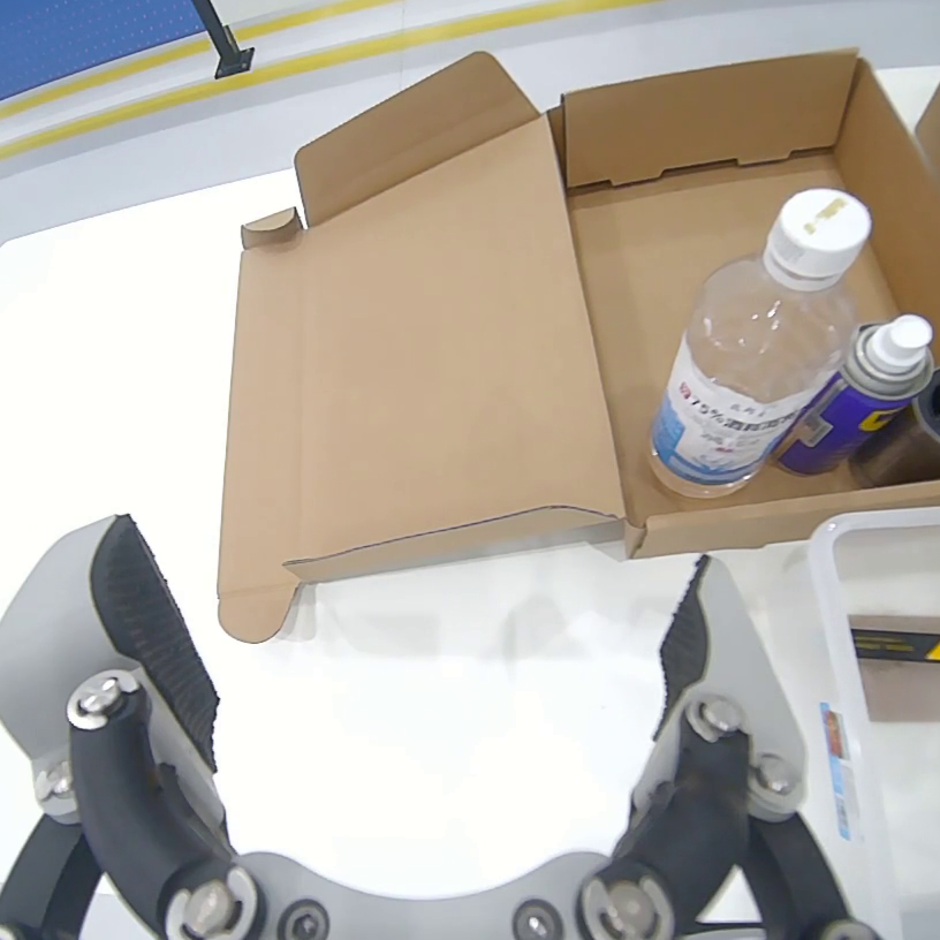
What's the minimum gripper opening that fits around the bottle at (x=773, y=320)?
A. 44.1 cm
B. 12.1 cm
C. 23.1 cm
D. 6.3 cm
D.
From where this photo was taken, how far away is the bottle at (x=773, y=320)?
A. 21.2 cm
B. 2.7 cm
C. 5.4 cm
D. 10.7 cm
A.
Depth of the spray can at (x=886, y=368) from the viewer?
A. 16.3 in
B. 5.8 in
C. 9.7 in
C.
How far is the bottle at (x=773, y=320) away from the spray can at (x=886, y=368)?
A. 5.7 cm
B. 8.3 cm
B.
